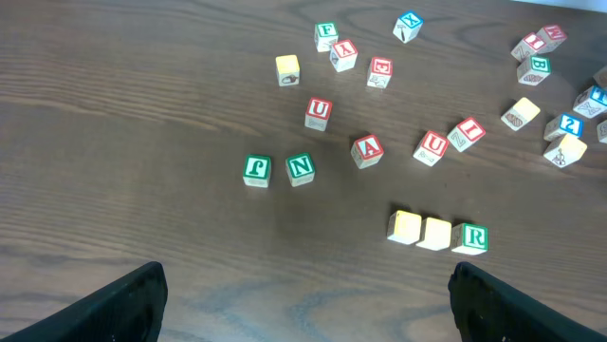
Suppose the green-lettered cube @ (258, 164) leans over sideways onto the green cube @ (469, 234). Which side of the green-lettered cube @ (258, 164) should be propped, right or left, camera's view?
a) left b) right
b)
A scanner reads this picture one horizontal line at a time, beginning with the top line. Which of the green-lettered cube @ (258, 164) or the green cube @ (469, 234) does it reach first?
a) the green-lettered cube b) the green cube
a)
If this photo were mirrored by mistake, on which side of the green-lettered cube @ (258, 164) would the green cube @ (469, 234) appear, left or right?
a) left b) right
a)
If the robot must leave behind whichever item appears nearer the top of the photo, which of the green cube @ (469, 234) or the green-lettered cube @ (258, 164) does it take?
a) the green cube b) the green-lettered cube
a)
